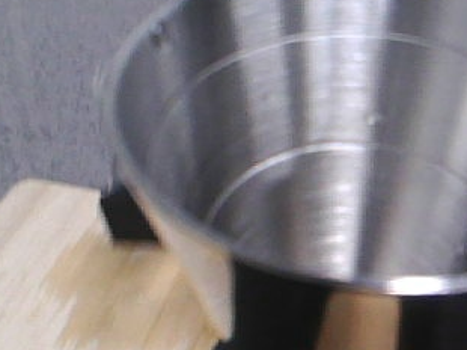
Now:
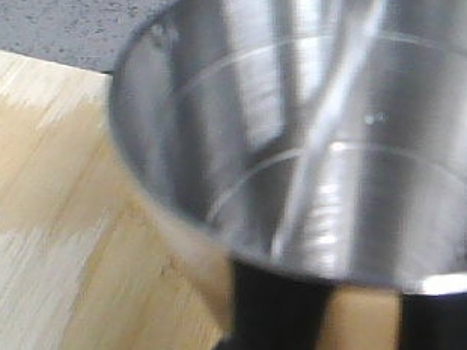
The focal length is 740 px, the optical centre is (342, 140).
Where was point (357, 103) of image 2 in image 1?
moved
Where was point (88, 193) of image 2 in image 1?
[171, 318]
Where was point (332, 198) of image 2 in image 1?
moved
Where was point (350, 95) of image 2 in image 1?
moved
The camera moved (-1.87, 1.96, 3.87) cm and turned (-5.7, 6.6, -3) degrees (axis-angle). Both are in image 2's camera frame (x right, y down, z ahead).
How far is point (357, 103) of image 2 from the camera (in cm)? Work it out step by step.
In image 1: it moved, so can't triangulate
Estimated depth: about 10.3 cm
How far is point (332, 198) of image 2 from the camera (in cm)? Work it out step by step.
In image 1: it moved, so can't triangulate
Estimated depth: about 11.1 cm
